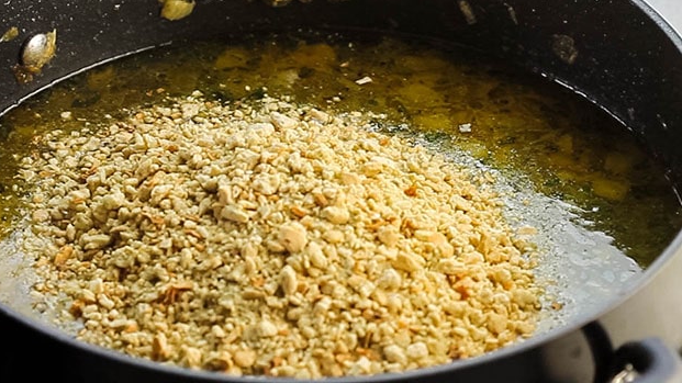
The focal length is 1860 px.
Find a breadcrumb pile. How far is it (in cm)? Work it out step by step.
Pixel: (275, 241)
Edges: (29, 211), (534, 281)
Size in the image = sqrt((534 - 29)**2 + (281 - 211)**2) = 510 px
Real size ~ 16.0 cm
Depth = focal length * real size / size in the image = 1860 * 16.0 / 510 = 58.4 cm
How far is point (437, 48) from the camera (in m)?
0.729
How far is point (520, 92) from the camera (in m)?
0.701
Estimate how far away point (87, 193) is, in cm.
62.9
